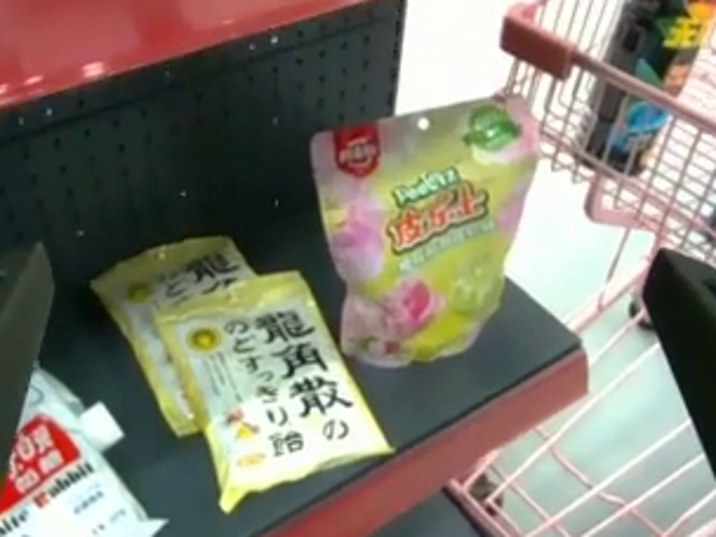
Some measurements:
Which one's further back, the spot at (140, 361) or the spot at (22, 526)? spot at (140, 361)
Is the spot at (488, 361) set back farther from the camera than the spot at (187, 467)? yes
How far is the spot at (187, 467) away from the spot at (488, 361)? (in m) Just the number. 0.255
Check which of the spot at (104, 519) and the spot at (267, 300) is farther from the camera. spot at (267, 300)
